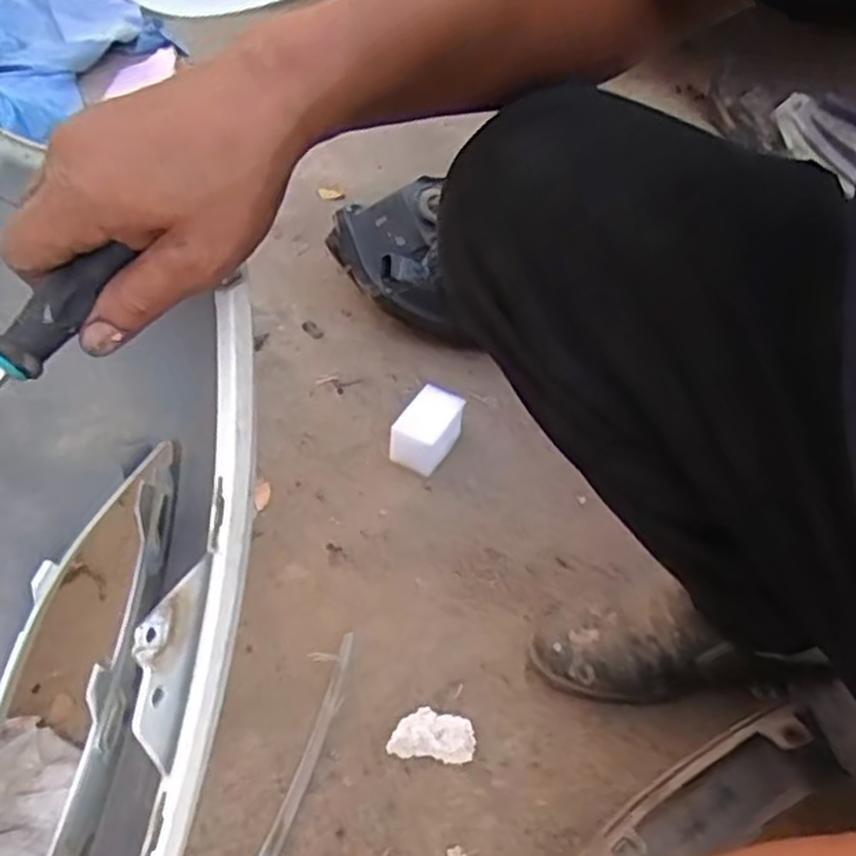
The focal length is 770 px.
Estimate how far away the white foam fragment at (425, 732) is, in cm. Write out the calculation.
Endpoints: (390, 734), (476, 744)
True size ≈ 6.8 cm
Size in pixels = √((476 - 390)² + (744 - 734)²) = 87 px
Distance from the camera = focal length · true size / size in pixels = 770 · 6.8 / 87 = 60.2 cm
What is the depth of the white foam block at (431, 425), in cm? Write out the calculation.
Endpoints: (450, 392), (401, 466)
True size ≈ 9.4 cm
Size in pixels = √((450 - 401)² + (466 - 392)²) = 89 px
Distance from the camera = focal length · true size / size in pixels = 770 · 9.4 / 89 = 81.3 cm
